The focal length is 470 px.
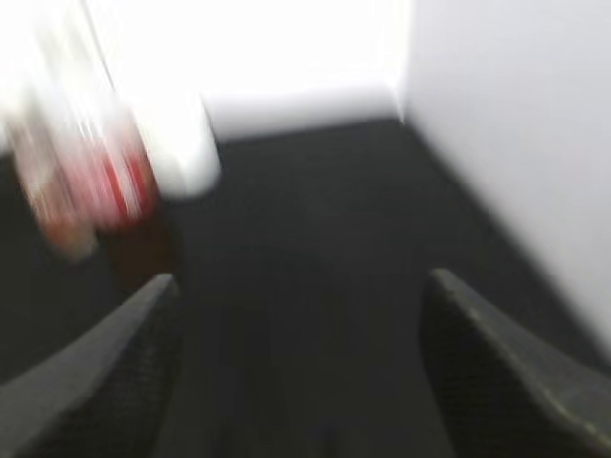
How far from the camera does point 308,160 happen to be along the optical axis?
0.596 metres

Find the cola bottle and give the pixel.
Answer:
(95, 182)

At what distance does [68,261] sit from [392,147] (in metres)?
0.401

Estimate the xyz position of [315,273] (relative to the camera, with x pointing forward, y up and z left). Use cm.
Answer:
(46.0, -6.1, -0.8)

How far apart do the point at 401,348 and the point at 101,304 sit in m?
0.279

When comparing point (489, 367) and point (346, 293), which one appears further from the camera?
point (346, 293)

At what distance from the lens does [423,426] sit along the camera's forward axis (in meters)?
0.349

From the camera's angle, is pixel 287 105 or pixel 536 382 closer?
pixel 536 382

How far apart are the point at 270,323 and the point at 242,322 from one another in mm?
25

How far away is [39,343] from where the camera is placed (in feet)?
1.376

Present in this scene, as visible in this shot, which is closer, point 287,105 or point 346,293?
point 346,293

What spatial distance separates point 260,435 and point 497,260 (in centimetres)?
27.2

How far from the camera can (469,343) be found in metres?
0.093

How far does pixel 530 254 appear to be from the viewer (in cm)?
46.4

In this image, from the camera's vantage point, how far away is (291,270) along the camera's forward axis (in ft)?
1.524

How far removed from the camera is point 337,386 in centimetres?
37.2

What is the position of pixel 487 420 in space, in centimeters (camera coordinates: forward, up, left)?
(8.6, -3.8, -3.3)

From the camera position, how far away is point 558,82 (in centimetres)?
40.2
